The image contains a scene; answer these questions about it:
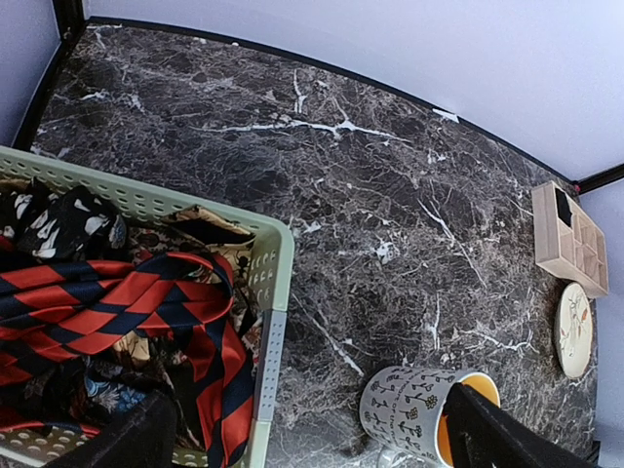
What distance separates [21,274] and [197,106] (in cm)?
24.9

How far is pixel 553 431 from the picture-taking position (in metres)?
0.44

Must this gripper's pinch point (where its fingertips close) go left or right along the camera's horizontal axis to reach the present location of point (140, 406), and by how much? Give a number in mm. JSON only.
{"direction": "left", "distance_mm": 49}

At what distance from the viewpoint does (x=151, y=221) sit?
24.9 cm

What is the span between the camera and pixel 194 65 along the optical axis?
343 mm

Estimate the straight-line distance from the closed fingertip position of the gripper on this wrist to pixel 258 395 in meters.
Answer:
0.13

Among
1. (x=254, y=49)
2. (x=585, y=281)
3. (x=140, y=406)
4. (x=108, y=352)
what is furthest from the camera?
(x=585, y=281)

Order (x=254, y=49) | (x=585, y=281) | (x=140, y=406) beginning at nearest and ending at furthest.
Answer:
(x=140, y=406), (x=254, y=49), (x=585, y=281)

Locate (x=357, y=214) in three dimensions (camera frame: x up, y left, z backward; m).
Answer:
(0.023, -0.060, -0.374)

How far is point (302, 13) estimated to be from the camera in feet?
1.19

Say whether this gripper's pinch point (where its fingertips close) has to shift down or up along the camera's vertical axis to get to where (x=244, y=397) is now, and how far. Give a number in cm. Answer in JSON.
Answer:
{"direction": "down", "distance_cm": 5.9}

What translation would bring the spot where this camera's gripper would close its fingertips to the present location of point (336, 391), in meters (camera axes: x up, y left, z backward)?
(-0.104, -0.031, -0.221)

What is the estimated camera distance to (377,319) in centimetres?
35.1

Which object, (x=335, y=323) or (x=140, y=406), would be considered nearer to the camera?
(x=140, y=406)

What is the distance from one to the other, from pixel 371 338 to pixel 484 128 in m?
0.49

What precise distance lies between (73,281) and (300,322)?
208 millimetres

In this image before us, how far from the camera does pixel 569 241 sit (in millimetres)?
510

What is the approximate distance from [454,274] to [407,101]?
26.4 centimetres

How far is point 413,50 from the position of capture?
1.352 feet

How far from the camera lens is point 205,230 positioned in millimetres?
251

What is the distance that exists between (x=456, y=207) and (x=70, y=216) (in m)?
0.46

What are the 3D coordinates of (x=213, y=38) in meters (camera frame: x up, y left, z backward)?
(0.250, 0.115, -0.364)

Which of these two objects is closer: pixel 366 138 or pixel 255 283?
pixel 255 283

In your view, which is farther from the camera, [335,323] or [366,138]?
[366,138]

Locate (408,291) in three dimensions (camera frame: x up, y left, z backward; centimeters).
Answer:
(-6.5, -12.2, -37.7)

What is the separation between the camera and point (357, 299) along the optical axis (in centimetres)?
34.8

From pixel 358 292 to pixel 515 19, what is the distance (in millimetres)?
418
